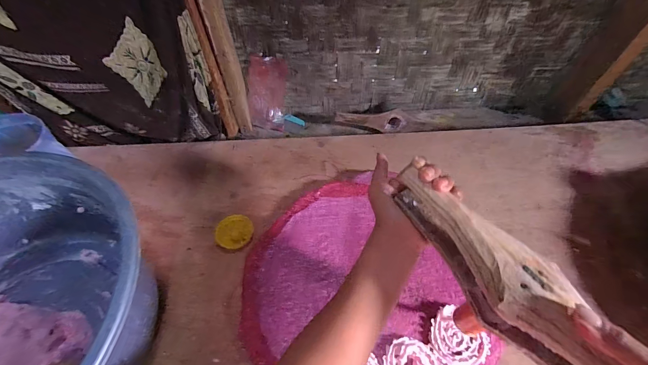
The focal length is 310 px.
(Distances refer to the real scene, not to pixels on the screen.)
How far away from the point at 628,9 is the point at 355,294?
0.801 metres

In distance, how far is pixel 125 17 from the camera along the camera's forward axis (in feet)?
1.652

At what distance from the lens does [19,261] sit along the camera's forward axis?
50.0 centimetres

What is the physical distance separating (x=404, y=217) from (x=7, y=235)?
0.603 meters

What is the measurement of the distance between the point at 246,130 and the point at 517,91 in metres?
0.712

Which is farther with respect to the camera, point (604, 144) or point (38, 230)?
point (604, 144)

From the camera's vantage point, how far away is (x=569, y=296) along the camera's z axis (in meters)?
0.246

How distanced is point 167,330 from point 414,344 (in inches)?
13.80

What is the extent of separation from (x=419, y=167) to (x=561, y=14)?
62.4cm

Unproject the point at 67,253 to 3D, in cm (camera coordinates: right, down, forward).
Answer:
(-43.0, 11.9, 51.5)

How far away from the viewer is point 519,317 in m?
0.249

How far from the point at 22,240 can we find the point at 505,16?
1.000 m

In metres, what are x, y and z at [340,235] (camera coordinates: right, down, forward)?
(0.029, 0.091, 0.528)

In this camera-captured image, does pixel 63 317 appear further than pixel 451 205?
Yes

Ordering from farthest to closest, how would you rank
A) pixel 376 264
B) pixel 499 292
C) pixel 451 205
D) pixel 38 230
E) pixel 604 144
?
pixel 604 144 → pixel 38 230 → pixel 376 264 → pixel 451 205 → pixel 499 292

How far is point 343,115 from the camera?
2.481 ft

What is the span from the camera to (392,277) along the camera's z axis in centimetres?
33.8

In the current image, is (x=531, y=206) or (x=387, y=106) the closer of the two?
(x=531, y=206)

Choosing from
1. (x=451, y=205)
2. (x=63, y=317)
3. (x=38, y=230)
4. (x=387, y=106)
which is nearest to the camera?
(x=451, y=205)

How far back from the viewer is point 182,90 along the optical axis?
0.592 metres

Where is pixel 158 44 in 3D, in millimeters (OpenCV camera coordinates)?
(-288, -241, 537)

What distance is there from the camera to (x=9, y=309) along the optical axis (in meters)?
0.418

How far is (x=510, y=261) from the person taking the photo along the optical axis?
26.6 centimetres
